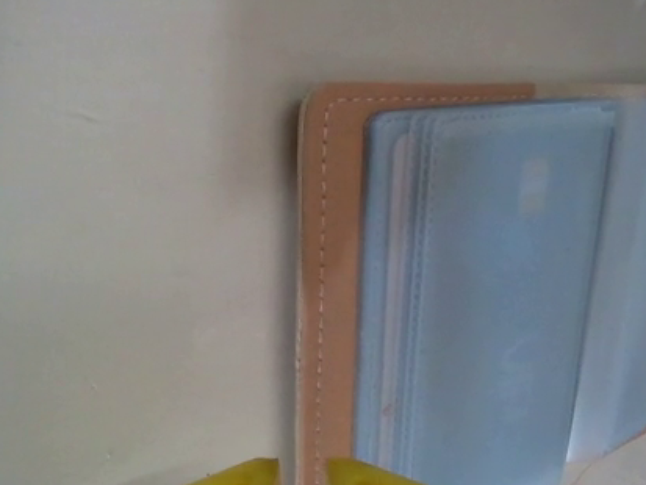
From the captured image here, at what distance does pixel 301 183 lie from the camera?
0.101m

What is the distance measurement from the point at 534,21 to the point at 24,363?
0.116 meters

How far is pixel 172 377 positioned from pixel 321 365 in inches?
1.05

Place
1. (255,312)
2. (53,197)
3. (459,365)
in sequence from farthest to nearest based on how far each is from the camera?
(459,365) → (255,312) → (53,197)

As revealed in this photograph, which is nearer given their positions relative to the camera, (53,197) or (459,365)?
(53,197)

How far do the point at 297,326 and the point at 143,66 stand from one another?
50mm

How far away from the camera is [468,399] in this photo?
131 millimetres

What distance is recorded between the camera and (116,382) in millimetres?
94

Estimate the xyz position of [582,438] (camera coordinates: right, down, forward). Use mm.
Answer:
(69, 52, 164)

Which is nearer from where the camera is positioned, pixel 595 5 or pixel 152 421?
pixel 152 421

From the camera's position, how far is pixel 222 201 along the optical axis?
9.7 centimetres

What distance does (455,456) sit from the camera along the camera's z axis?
0.438 feet

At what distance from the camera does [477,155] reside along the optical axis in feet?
0.379

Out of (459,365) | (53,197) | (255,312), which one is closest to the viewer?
(53,197)

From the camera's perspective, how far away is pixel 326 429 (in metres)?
0.114

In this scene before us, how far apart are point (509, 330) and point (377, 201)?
1.89 inches

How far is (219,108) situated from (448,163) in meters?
0.043

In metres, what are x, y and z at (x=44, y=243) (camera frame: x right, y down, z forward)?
(-0.038, 0.000, 0.083)

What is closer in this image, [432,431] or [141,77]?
[141,77]

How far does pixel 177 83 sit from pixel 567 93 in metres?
0.093

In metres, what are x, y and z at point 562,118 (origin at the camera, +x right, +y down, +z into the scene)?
(0.049, -0.025, 0.128)

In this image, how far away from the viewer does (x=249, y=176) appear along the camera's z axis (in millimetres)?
99

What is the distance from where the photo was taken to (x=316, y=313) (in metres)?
0.108
